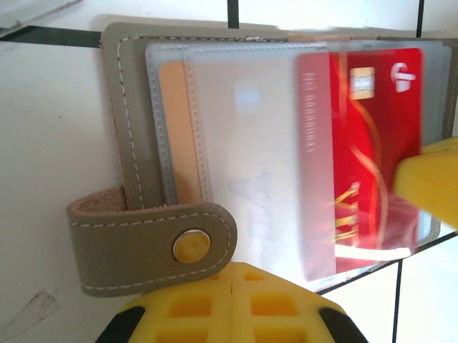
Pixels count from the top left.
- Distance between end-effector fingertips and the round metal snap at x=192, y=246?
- approx. 32 millimeters
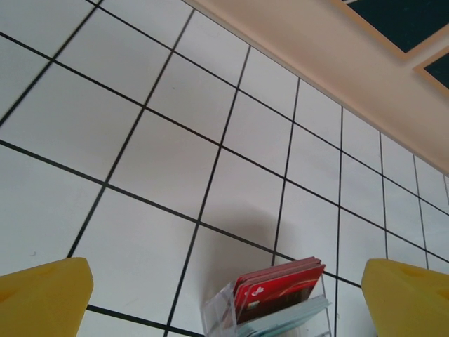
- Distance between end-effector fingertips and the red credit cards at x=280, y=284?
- approx. 159 millimeters
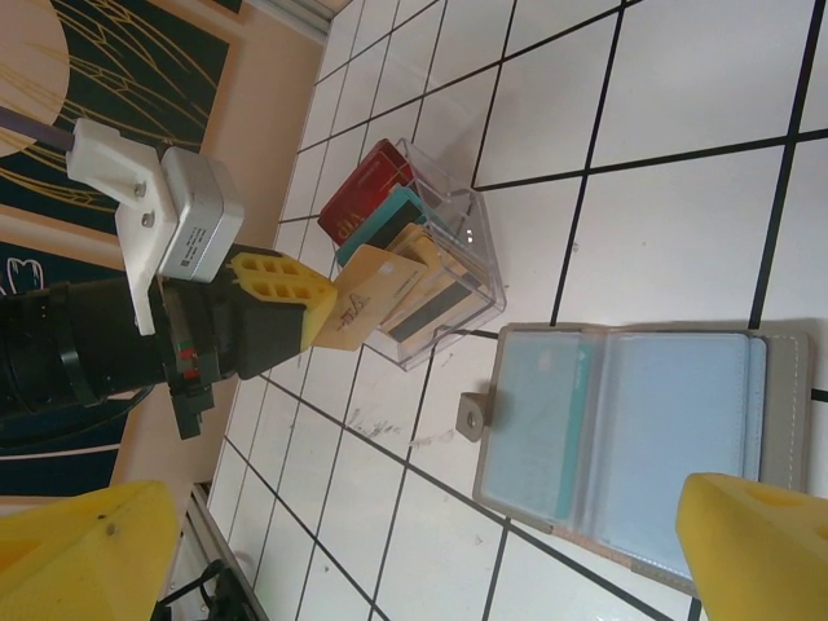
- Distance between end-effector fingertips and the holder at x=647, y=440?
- approx. 159 millimeters
